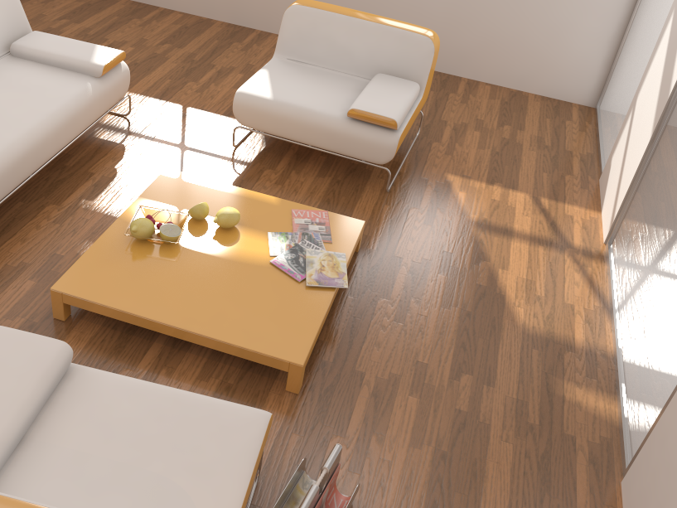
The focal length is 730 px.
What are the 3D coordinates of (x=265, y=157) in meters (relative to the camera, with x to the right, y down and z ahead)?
(-0.40, -0.54, 4.04)

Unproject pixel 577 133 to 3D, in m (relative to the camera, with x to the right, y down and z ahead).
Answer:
(1.57, -0.80, 4.89)

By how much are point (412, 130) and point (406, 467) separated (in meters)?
2.55

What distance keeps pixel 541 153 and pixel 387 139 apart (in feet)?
4.29

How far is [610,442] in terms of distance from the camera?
2.74m

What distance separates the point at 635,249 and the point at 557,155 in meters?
1.42

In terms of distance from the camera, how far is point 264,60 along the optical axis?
5125 mm

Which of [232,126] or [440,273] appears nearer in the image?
[440,273]

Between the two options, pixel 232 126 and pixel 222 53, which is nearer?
pixel 232 126

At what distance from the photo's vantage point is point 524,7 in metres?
5.02

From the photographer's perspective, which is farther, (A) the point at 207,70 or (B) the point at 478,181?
(A) the point at 207,70

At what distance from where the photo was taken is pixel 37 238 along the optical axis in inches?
125

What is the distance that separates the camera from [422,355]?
9.72 ft

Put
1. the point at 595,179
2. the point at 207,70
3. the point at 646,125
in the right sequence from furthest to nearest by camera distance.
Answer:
1. the point at 207,70
2. the point at 595,179
3. the point at 646,125

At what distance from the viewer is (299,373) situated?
263 cm

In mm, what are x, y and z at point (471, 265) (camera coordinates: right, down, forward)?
(631, 54, 3507)

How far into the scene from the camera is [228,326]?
270 centimetres

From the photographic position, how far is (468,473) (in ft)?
8.30

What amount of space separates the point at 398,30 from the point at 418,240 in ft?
4.18

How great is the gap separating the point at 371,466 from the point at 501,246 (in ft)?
5.14

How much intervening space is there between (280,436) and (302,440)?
78 millimetres

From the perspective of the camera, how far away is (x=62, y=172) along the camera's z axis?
3621 mm

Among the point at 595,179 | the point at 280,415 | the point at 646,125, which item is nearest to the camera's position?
the point at 280,415
